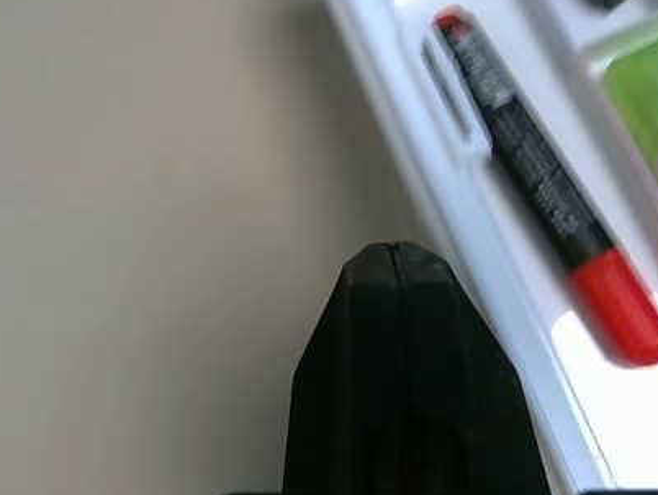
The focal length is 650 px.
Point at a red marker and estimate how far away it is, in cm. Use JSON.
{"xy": [616, 297], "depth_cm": 18.5}
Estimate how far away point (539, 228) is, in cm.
19.9
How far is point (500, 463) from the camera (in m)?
0.08
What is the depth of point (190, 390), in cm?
21.1
